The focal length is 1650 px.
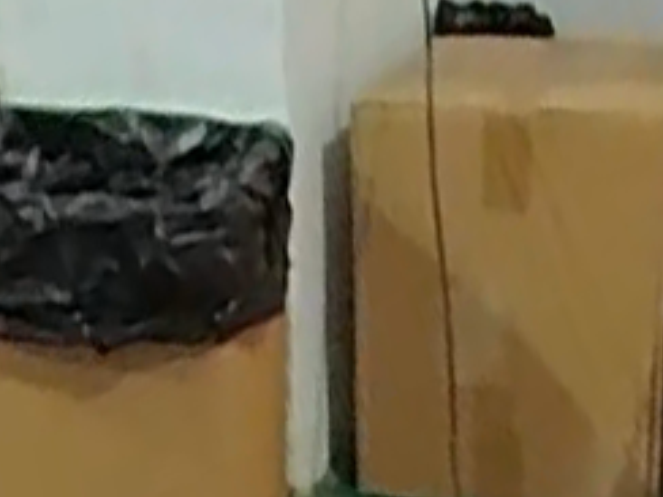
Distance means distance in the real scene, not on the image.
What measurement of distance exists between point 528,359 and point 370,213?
219 mm

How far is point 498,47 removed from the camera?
189.1cm

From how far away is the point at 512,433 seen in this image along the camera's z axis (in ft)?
5.388

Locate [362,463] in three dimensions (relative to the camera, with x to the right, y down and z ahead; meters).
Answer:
(0.033, 0.225, 1.724)

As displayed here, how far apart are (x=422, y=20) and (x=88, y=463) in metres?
0.664

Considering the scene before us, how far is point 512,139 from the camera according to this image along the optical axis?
1652 mm

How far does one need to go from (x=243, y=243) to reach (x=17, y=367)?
8.24 inches

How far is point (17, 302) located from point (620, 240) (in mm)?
639

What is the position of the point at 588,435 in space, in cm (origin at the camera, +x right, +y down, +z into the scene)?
(25.7, 18.8, 166.5)

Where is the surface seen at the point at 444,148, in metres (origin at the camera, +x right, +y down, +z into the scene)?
(0.110, -0.098, 1.638)

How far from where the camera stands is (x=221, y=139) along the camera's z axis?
1.667 metres

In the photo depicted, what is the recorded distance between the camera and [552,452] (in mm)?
1654

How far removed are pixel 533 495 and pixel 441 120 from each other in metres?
0.388

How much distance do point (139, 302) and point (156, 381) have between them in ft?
0.376

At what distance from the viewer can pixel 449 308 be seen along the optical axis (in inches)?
62.46

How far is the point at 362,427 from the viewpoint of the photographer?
5.644 feet

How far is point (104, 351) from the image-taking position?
1.327 m

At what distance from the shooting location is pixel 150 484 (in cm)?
149.2
